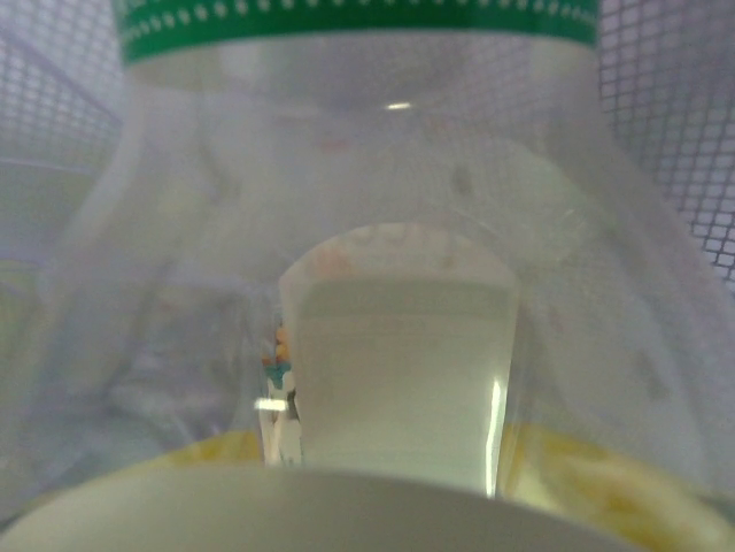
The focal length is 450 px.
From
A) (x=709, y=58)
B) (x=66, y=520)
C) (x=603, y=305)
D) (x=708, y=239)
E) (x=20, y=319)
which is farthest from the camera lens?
(x=603, y=305)

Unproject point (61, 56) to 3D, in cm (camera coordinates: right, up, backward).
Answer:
(-16.4, 11.6, -23.5)

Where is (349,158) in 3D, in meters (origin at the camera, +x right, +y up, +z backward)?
(-0.018, 0.100, -0.379)

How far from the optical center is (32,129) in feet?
0.920

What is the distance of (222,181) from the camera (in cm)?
39.3

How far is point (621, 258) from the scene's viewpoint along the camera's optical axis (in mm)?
466

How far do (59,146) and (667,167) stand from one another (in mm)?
432

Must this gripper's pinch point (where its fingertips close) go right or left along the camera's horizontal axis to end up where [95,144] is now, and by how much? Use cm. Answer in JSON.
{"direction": "left", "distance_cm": 18.6}

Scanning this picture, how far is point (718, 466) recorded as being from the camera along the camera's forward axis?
29.6cm

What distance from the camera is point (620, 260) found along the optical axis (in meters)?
0.465

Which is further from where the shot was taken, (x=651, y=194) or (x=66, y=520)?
(x=651, y=194)

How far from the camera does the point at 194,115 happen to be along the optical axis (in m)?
0.387

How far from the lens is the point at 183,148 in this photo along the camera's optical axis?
39.8 cm

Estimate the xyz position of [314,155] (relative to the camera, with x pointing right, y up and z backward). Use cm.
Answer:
(-4.8, 10.2, -37.9)

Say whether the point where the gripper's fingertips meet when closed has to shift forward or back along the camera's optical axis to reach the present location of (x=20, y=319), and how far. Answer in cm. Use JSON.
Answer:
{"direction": "forward", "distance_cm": 15.9}

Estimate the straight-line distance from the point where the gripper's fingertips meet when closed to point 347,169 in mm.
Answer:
310

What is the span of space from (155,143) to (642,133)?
0.402m

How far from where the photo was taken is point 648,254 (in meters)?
0.467

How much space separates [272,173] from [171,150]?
100 millimetres

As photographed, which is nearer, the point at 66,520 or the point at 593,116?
the point at 66,520

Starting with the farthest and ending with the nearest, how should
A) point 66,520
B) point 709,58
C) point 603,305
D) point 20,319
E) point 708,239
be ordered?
point 603,305, point 708,239, point 709,58, point 20,319, point 66,520

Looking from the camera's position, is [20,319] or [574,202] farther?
[574,202]

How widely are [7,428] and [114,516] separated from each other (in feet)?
0.779

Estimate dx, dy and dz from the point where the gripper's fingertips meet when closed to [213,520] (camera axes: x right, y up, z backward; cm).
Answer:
(-2.4, 0.3, 3.2)

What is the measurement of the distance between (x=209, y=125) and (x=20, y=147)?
0.141m

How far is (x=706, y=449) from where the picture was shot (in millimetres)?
301

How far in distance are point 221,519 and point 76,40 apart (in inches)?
10.21
